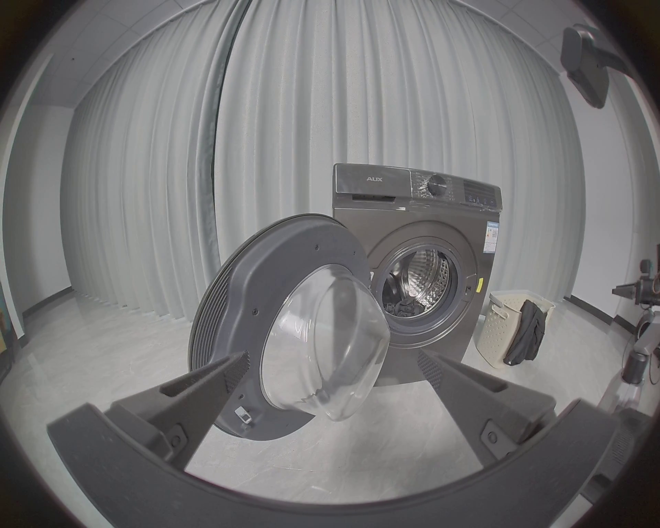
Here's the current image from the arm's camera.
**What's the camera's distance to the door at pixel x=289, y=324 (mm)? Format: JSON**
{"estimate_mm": 232}

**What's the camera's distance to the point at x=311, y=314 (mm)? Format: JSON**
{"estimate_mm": 240}

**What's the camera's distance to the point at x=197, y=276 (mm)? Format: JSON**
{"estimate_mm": 949}

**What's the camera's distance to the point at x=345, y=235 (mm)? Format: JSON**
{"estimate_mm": 333}

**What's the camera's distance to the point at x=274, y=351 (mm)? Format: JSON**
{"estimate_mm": 221}

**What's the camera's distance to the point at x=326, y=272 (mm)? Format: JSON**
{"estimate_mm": 292}

